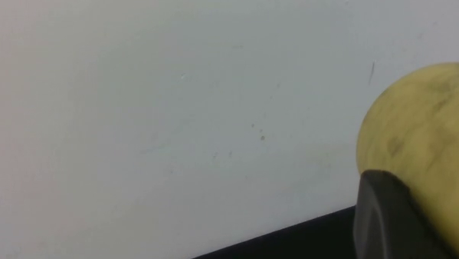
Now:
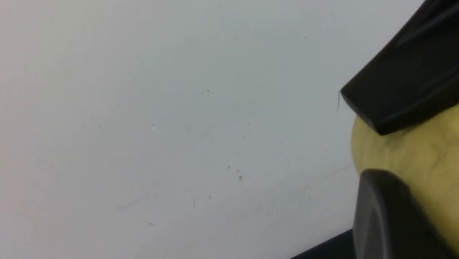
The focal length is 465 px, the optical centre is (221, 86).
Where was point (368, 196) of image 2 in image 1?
on the gripper
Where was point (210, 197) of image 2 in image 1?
[230, 153]
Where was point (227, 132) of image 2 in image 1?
[255, 91]
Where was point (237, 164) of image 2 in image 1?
[261, 124]
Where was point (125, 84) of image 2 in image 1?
[160, 30]
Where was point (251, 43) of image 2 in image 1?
[291, 2]
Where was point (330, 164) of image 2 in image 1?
[354, 135]
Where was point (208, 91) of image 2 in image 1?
[241, 46]
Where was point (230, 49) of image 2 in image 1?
[268, 6]
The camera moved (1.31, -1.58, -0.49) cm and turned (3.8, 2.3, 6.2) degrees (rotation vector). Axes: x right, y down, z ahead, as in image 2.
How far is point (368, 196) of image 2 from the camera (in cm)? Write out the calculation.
In image 1: it moves with the camera, so can't triangulate
Depth by eye ~ 11.2 cm
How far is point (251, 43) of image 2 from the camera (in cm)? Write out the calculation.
In image 1: (291, 2)
Lens distortion: small
Without the rotation = (291, 2) rotated by (-3.8, -2.3, -6.2) degrees = (264, 28)
Shift in y = 28 - 43 = -15 px
Pixels from centre = 28 - 86 = -58 px
Depth = (focal length * move down - pixels from centre * move ahead) / shift = (465 * (-1.58) - (-58) * (-0.49)) / (-15) = (-734.7 - 28.42) / (-15) = -763.12 / (-15) = 50.9 cm
